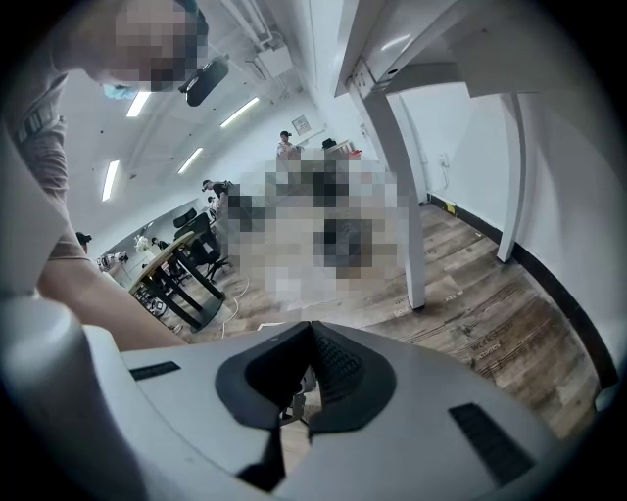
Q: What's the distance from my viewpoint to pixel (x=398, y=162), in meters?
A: Around 0.249 meters
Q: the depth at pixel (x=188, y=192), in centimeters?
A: Around 450.8 centimeters
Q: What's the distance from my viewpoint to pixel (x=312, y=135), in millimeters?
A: Around 4002 millimeters
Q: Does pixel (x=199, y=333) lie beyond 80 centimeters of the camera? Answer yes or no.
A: Yes
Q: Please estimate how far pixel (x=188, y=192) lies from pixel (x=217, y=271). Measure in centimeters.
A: Around 442.3 centimeters
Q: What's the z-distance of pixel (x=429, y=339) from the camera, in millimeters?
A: Around 394 millimeters
